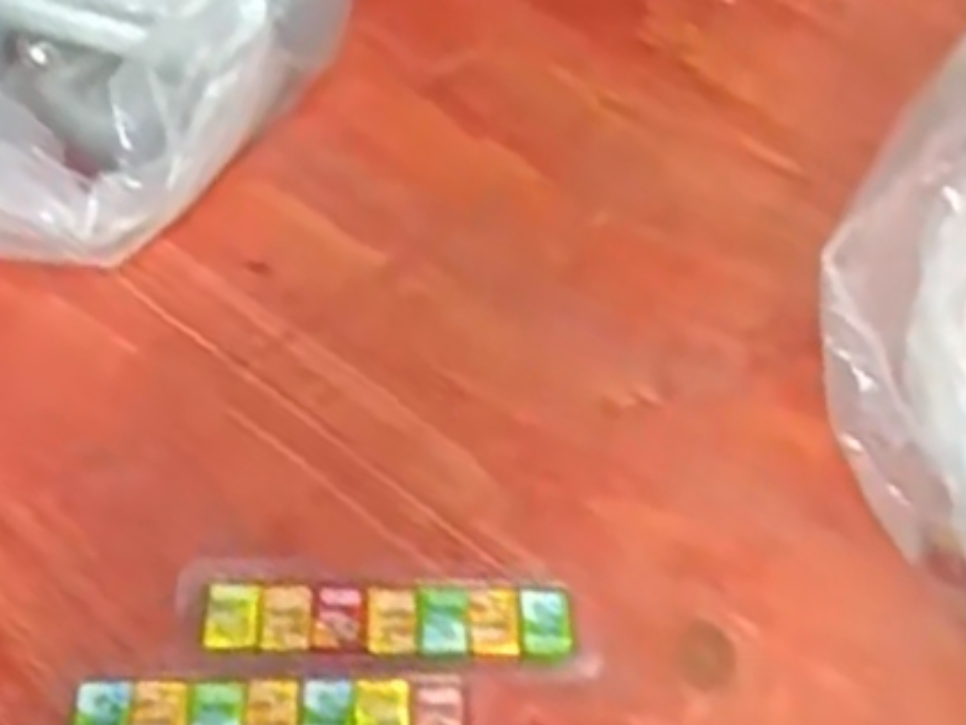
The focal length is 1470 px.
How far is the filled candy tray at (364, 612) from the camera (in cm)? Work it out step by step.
Edges: (178, 609), (580, 633)
Real span ≈ 13.3 cm
Span in pixels = √((580 − 178)² + (633 − 609)²) = 403 px
Distance from the camera = focal length × real span / span in pixels = 1470 × 13.3 / 403 = 48.5 cm
